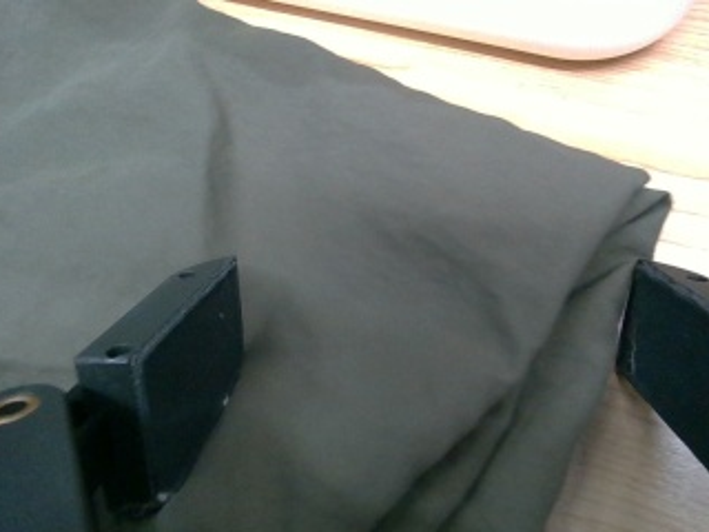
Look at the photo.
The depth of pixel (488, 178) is 0.100 meters.
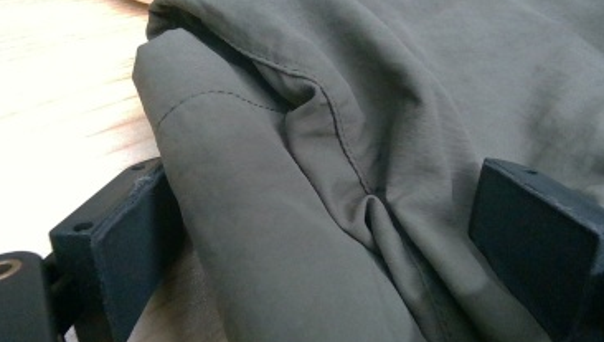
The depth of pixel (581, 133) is 0.119 meters.
